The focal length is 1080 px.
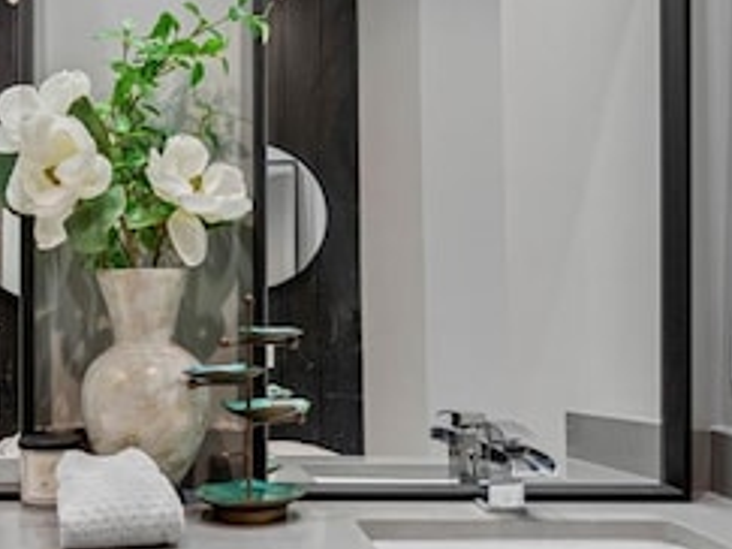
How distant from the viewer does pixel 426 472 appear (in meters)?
1.53

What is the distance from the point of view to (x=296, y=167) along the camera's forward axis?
1.51 metres

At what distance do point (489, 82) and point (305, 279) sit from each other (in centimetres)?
37

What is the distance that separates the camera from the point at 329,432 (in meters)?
1.52

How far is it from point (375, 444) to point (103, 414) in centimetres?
38

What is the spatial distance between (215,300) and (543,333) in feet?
1.48

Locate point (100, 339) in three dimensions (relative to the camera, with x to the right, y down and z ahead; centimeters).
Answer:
(-38, 9, 150)

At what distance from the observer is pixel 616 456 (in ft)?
5.21

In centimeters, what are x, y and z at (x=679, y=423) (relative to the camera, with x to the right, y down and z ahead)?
(41, 20, 158)

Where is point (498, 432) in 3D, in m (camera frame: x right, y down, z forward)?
(0.17, 0.21, 1.52)

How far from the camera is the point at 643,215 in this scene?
1.59 metres

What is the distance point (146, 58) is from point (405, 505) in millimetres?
693

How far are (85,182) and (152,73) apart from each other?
0.63 feet

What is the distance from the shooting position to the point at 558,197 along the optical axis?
1.58 metres

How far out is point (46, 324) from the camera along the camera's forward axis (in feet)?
4.85

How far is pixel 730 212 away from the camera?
1.58 m

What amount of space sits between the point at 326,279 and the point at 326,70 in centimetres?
29

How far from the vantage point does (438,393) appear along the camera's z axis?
153 cm
